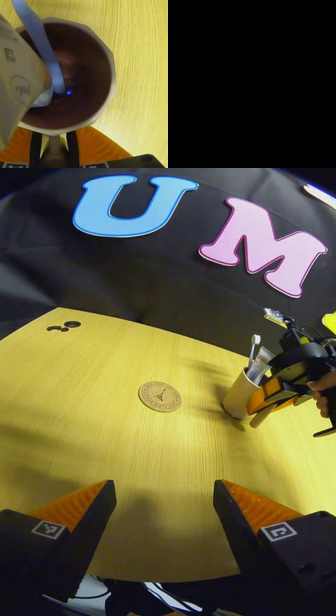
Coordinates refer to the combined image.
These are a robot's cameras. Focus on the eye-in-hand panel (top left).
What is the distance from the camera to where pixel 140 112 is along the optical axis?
21.3 cm

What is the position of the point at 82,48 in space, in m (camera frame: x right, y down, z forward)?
(-0.001, -0.028, 0.115)

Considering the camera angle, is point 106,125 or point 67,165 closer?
point 67,165

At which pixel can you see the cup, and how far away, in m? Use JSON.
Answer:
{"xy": [102, 63], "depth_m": 0.107}

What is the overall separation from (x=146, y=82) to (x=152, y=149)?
11.0cm

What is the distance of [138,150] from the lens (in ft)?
0.690

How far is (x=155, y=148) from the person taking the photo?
21.4cm

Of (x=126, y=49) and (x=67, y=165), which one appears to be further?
(x=126, y=49)

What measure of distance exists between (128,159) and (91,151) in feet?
0.083

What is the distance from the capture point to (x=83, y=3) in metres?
0.212

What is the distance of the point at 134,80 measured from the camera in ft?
0.705

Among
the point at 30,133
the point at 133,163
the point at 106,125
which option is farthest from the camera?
the point at 106,125

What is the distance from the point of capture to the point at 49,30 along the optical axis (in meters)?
0.100

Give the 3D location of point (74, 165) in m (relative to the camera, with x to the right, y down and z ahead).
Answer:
(-0.002, 0.052, 0.085)

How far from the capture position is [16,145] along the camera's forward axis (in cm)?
9.8

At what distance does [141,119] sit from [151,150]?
59mm

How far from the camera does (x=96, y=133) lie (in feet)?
0.400

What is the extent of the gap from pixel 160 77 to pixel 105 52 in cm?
15.7
